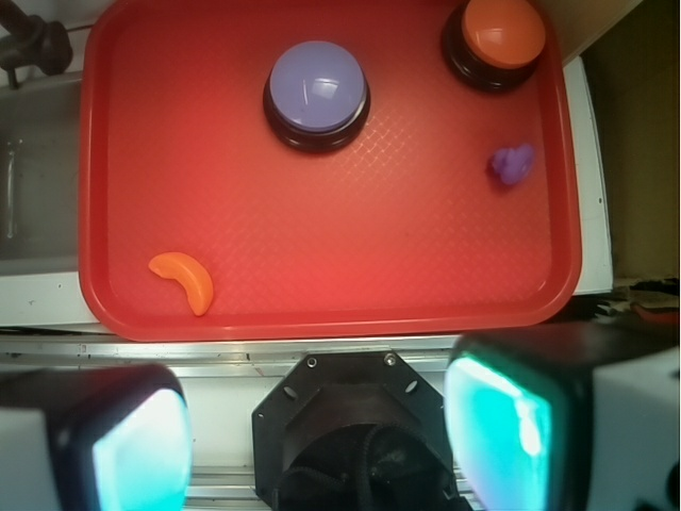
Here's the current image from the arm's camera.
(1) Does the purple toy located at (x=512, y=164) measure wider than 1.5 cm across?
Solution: yes
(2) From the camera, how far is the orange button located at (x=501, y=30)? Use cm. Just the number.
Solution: 27.7
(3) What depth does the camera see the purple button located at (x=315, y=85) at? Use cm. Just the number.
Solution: 27.4
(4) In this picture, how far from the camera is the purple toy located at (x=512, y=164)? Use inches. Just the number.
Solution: 11.5
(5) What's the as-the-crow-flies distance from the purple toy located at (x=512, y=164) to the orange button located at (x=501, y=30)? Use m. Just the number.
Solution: 0.113
